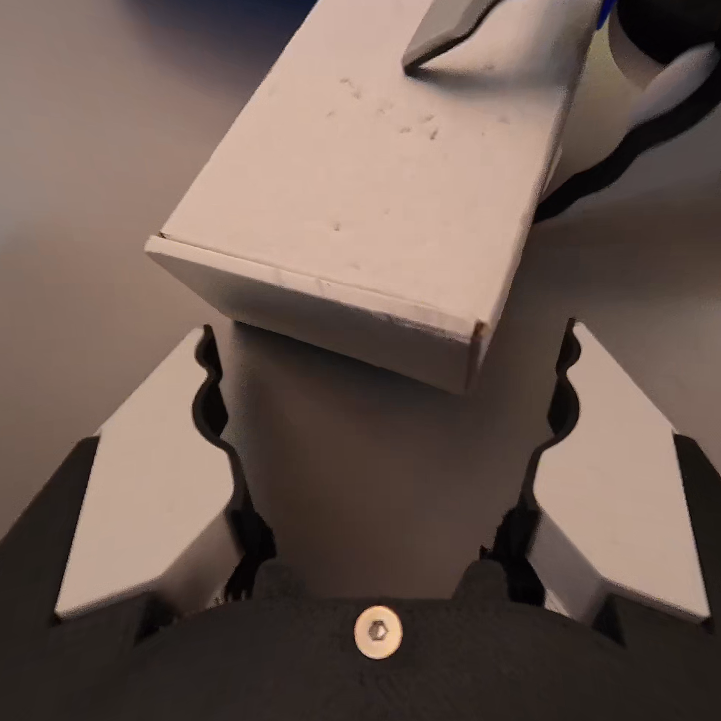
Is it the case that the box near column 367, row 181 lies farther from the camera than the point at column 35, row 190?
Nope
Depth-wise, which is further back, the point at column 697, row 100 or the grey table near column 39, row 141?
The grey table near column 39, row 141
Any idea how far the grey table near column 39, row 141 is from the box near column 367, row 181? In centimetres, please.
18.0 centimetres
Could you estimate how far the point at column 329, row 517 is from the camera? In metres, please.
0.154 metres
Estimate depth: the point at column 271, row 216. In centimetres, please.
12.2 centimetres
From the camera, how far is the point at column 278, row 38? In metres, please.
0.222 metres
